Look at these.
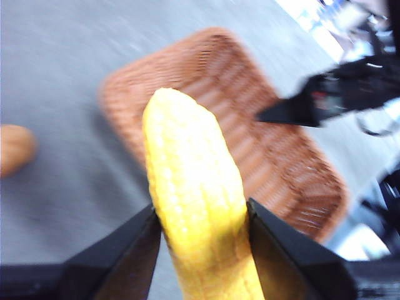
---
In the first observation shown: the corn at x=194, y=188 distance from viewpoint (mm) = 119
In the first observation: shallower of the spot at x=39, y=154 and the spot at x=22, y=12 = spot at x=39, y=154
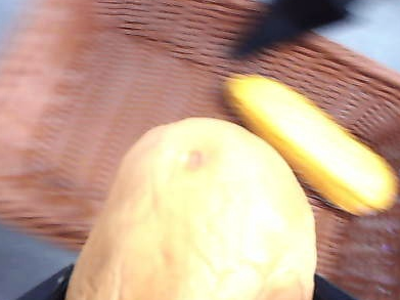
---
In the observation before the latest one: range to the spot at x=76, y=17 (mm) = 571
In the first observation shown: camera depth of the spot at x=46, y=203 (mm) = 368
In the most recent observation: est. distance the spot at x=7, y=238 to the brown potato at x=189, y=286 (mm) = 322
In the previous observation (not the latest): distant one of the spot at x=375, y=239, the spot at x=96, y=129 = spot at x=375, y=239
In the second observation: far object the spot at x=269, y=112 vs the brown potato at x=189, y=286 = spot at x=269, y=112
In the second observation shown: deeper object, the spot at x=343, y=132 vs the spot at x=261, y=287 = spot at x=343, y=132
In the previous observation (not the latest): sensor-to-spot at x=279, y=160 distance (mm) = 484
